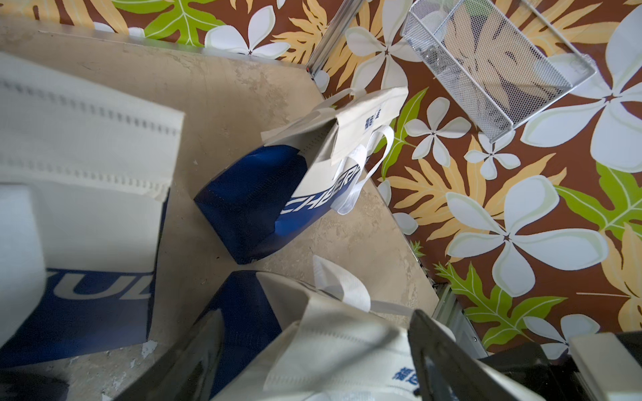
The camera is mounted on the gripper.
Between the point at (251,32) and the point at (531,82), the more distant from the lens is the point at (251,32).
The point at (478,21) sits 44.5 cm from the camera.
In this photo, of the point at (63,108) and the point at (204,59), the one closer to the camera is the point at (63,108).
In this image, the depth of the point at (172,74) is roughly 40.0 cm.
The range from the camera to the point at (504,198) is 48.7 cm.
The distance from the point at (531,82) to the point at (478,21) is 15.2 cm.
